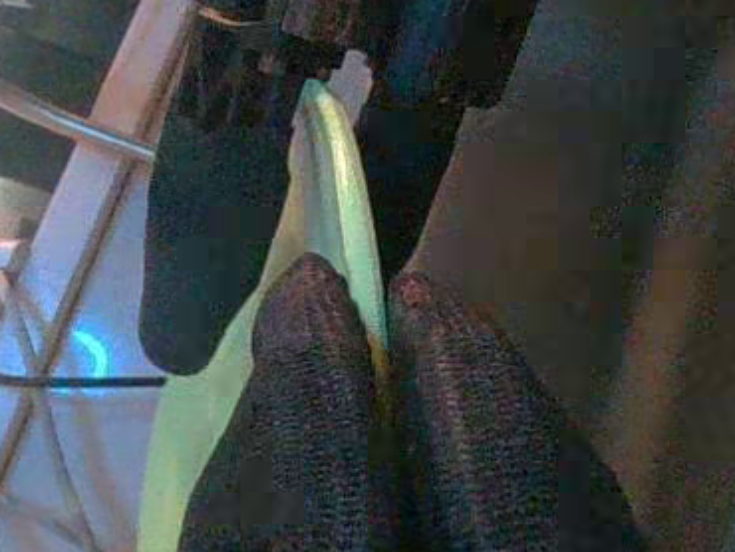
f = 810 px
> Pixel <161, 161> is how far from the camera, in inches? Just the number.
6.5
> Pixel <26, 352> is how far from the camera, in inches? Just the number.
20.2
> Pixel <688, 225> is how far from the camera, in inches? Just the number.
19.6
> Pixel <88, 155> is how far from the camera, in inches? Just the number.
21.2
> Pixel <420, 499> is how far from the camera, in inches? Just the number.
2.7
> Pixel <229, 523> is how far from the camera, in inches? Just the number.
2.4
